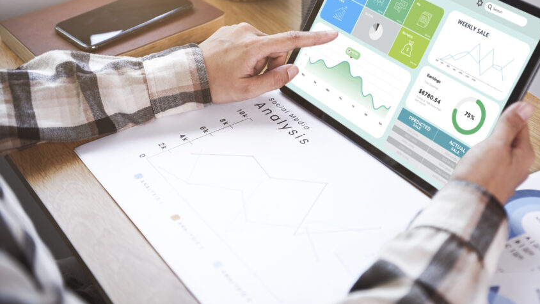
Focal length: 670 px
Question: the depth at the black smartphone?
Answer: 76.8 cm

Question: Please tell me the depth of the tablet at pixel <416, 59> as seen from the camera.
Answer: 62.3 cm

